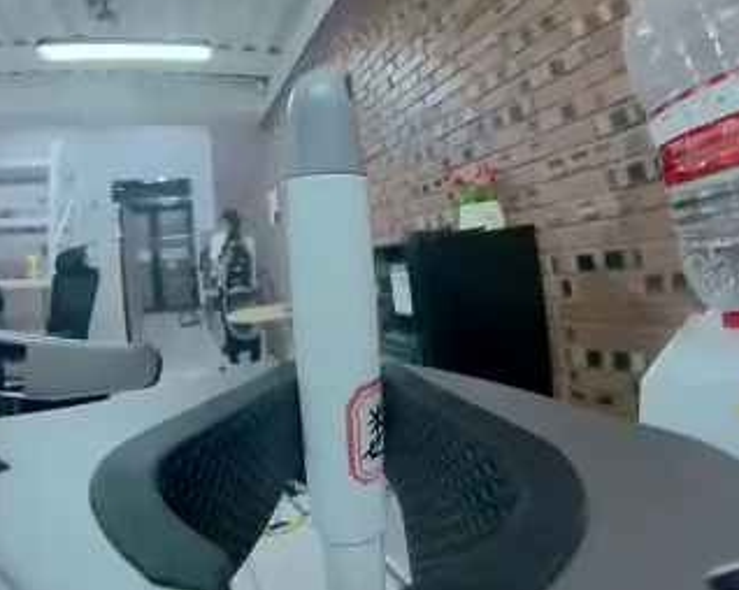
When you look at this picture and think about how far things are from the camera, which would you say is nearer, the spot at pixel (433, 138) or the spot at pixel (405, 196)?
The spot at pixel (433, 138) sits closer.
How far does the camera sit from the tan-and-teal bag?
I can't spot any tan-and-teal bag.
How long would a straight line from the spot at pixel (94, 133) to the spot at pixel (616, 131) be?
roughly 450cm
